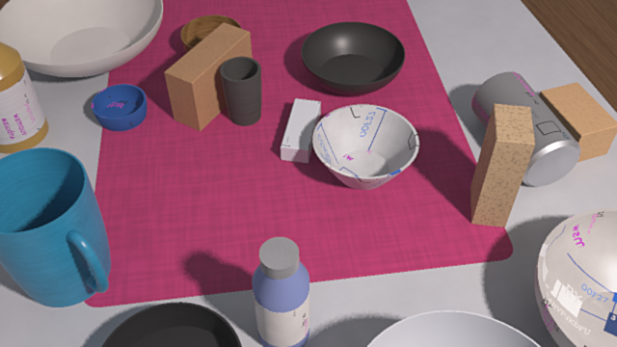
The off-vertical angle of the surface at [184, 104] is 0 degrees.
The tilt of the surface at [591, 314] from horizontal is 0 degrees.
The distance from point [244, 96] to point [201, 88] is 5 cm.
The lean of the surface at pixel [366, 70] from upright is 90 degrees.
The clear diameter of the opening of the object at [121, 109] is 6 cm.
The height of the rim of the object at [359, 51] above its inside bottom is 3 cm.
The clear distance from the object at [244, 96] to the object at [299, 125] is 4 cm.
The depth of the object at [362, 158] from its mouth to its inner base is 4 cm.
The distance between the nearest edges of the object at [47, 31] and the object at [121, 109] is 2 cm.
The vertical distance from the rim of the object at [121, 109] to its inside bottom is 2 cm.
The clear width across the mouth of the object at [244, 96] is 4 cm.
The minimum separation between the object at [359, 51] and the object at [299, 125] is 2 cm.
